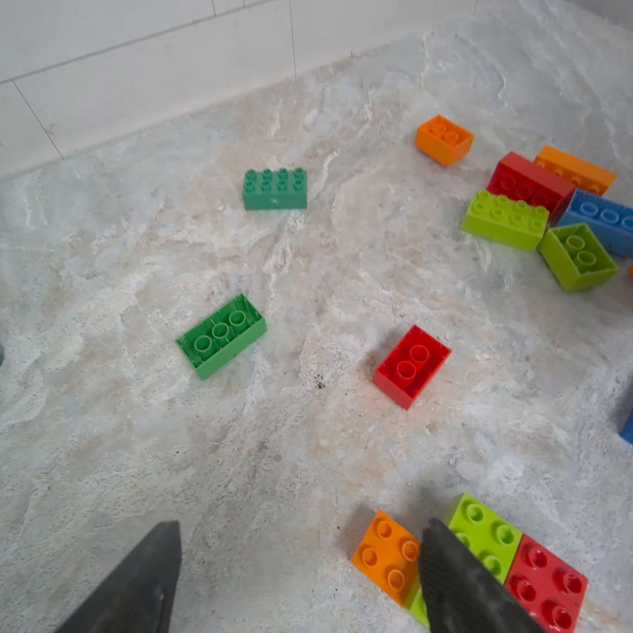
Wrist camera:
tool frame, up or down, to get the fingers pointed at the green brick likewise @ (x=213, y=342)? Down.
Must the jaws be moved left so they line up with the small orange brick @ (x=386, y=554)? No.
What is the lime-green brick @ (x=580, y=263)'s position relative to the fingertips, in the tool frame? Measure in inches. Right: 8.6 inches / up: 0.2 inches / forward: 8.1 inches.
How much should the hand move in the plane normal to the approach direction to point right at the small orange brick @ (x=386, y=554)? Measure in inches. Right: 1.9 inches / down: 4.1 inches.
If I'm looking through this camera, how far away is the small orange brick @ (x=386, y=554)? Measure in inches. About 7.8 inches.
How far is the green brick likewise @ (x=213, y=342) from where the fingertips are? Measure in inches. About 7.4 inches.
